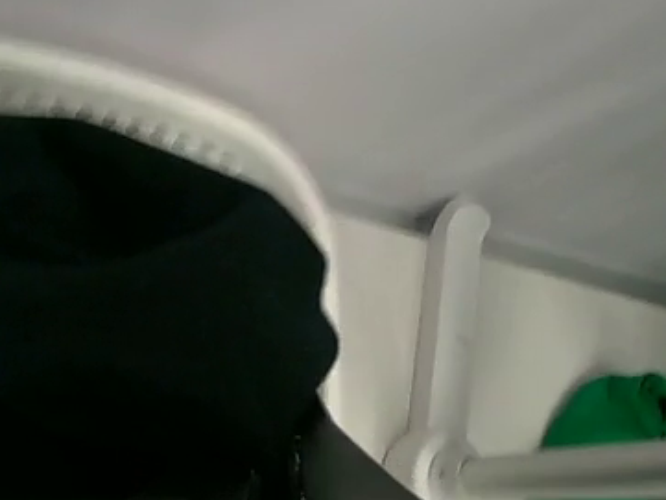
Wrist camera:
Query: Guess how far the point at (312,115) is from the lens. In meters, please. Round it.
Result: about 0.40 meters
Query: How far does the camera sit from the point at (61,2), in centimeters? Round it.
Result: about 32 centimeters
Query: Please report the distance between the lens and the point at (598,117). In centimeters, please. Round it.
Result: about 40 centimeters
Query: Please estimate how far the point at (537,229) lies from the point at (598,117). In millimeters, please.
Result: about 141 millimeters
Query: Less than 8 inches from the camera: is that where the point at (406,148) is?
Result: no
